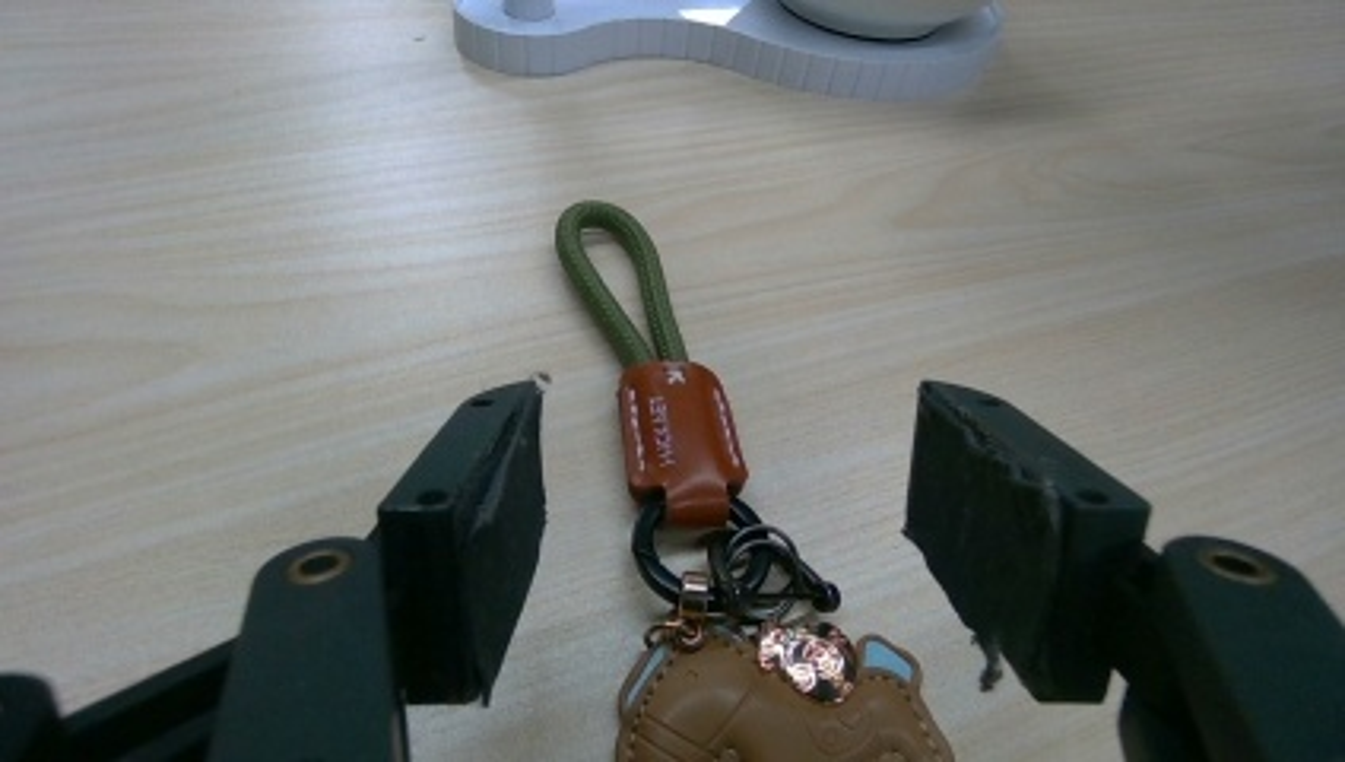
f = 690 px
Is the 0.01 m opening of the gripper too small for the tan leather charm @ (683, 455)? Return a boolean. true
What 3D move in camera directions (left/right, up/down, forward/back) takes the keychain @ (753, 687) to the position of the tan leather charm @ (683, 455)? 0.011 m to the left, 0.037 m up, 0.024 m forward
